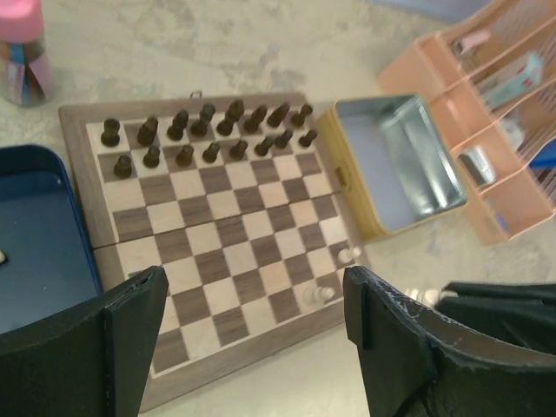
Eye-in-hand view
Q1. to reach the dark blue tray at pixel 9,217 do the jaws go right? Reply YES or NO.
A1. NO

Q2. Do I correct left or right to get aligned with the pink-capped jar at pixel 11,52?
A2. left

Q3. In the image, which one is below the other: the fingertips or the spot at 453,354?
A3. the spot at 453,354

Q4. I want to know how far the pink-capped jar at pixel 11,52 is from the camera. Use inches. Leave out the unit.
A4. 11.6

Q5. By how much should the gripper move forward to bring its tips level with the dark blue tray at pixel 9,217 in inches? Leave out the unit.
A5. 5.3

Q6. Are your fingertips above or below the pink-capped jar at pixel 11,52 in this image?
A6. below

